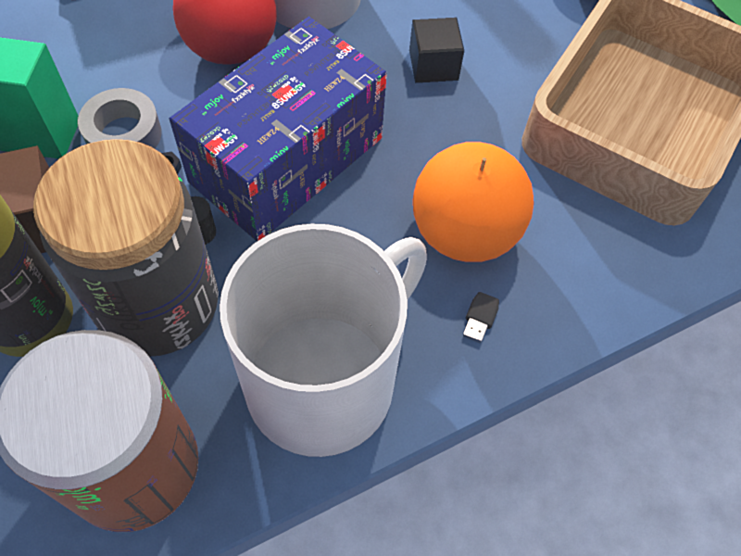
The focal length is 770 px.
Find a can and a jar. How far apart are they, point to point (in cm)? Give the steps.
Can: pixel (97, 431), depth ≈ 33.3 cm
Jar: pixel (128, 244), depth ≈ 36.5 cm
Difference across the image ≈ 8.3 cm
Depth difference = 36.5 − 33.3 = 3.2 cm
Distance = √(difference across the image² + depth difference²) = √(8.3² + 3.2²) = 8.9 cm
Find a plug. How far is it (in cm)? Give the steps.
Position in the image: (481, 316)
Opposite edges: (471, 340), (489, 296)
Span in pixels = √((489 − 471)² + (340 − 296)²) = 48 px
True span ≈ 3.2 cm
Distance = focal length × true span / span in pixels = 770 × 3.2 / 48 = 51.3 cm
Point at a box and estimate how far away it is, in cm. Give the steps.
Position in the image: (281, 126)
Opposite edges: (199, 192), (362, 54)
Span in pixels = √((362 − 199)² + (192 − 54)²) = 214 px
True span ≈ 14.1 cm
Distance = focal length × true span / span in pixels = 770 × 14.1 / 214 = 50.7 cm
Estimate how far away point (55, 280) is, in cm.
45.2
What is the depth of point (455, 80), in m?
0.58
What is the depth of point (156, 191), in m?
0.38
